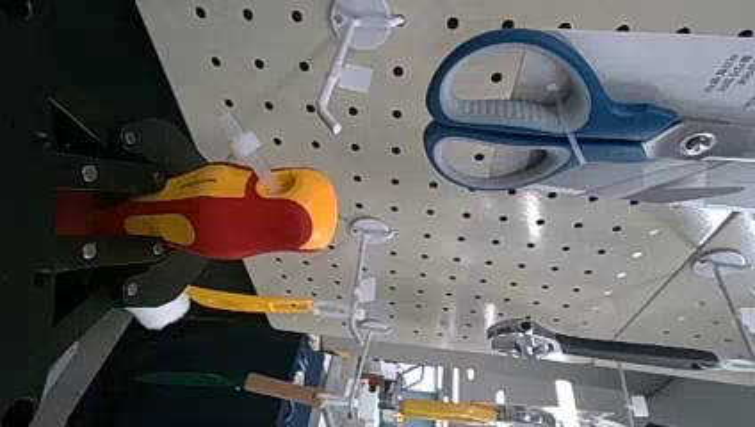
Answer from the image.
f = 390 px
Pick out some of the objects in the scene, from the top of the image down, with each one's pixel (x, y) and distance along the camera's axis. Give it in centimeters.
1. white pegboard hook: [360, 24]; 20.8 cm
2. white pegboard hook: [552, 88]; 14.1 cm
3. blue-handled scissors: [609, 130]; 13.9 cm
4. white pegboard hook: [369, 232]; 33.2 cm
5. white pegboard hook: [716, 264]; 30.6 cm
6. yellow-handled tool: [225, 301]; 28.6 cm

